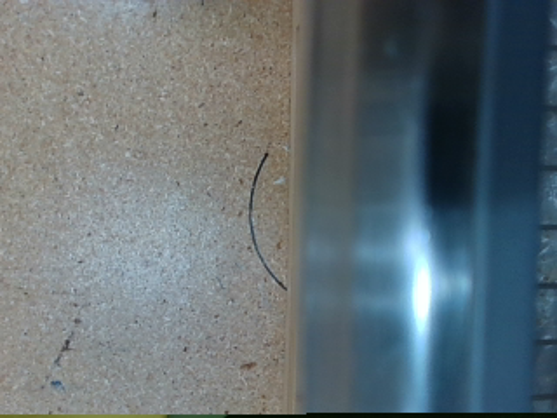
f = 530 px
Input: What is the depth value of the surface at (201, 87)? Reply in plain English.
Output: About 0.278 m.
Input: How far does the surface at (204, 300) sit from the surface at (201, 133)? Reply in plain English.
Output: My estimate is 0.090 m.
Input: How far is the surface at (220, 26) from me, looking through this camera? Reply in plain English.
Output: 0.276 m from the camera.
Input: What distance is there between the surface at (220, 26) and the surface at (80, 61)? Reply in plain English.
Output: Roughly 0.072 m.
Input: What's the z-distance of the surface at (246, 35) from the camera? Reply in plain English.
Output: 0.278 m from the camera.
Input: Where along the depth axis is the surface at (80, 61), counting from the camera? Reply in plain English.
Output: Maybe 0.269 m.
